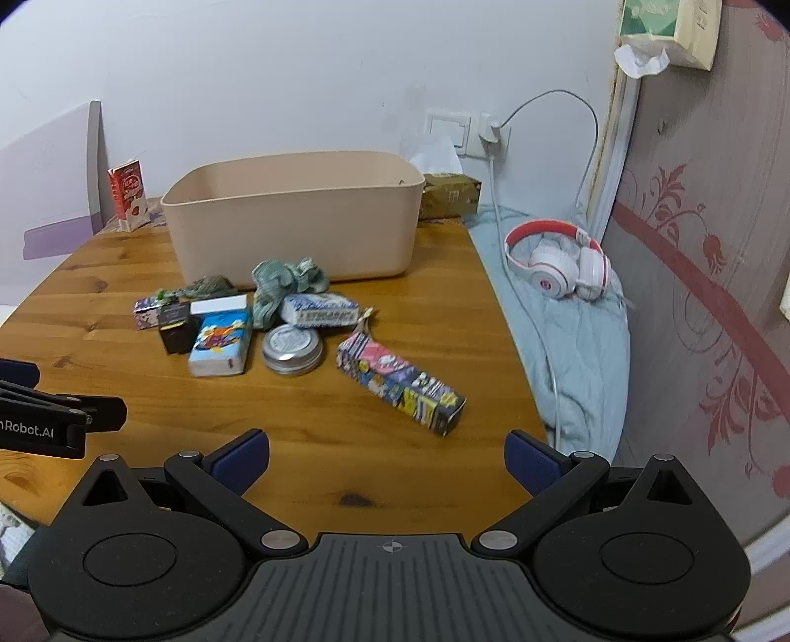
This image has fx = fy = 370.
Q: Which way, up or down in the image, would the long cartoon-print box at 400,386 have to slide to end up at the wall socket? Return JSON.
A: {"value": "up"}
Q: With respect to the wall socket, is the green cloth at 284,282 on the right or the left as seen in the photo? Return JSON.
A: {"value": "left"}
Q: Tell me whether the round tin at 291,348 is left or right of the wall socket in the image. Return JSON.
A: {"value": "left"}
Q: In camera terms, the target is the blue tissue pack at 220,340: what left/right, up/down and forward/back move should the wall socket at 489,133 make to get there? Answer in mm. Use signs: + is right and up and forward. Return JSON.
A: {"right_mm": -330, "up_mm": -388, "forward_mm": -285}
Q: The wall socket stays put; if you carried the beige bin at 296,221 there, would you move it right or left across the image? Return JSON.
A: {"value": "right"}
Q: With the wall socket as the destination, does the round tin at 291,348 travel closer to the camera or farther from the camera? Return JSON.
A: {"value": "farther"}
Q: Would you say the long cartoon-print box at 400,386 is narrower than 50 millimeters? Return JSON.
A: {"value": true}
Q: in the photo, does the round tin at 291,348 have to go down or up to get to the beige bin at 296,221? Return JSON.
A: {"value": "up"}
